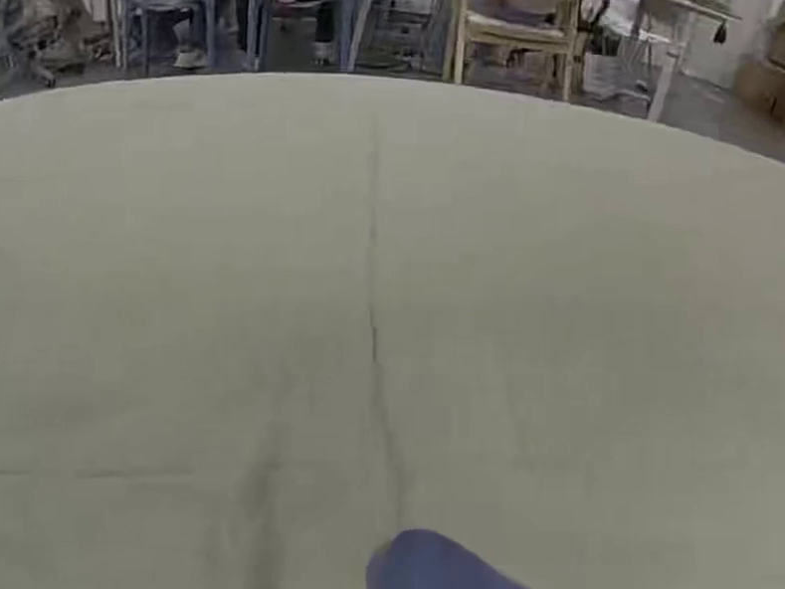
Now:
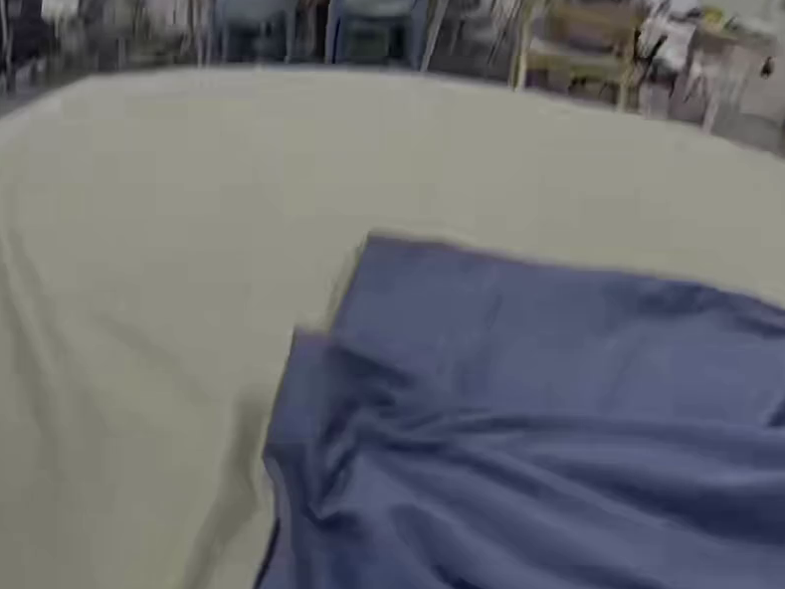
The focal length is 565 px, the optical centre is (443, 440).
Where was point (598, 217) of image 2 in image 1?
[584, 303]
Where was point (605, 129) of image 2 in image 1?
[570, 140]
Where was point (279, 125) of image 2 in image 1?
[168, 177]
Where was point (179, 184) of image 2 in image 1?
[34, 303]
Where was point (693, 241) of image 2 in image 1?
[702, 324]
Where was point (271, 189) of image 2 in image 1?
[147, 306]
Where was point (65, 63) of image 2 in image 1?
out of view
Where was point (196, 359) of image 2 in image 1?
out of view
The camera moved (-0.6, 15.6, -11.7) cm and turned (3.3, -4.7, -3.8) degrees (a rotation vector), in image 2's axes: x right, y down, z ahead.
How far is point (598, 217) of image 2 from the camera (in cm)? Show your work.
Same point in image 1: (584, 303)
Lens distortion: too large to triangulate
Depth ≈ 54.4 cm
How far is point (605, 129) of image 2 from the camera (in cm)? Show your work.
Same point in image 1: (570, 140)
Lens distortion: too large to triangulate
Depth ≈ 85.2 cm
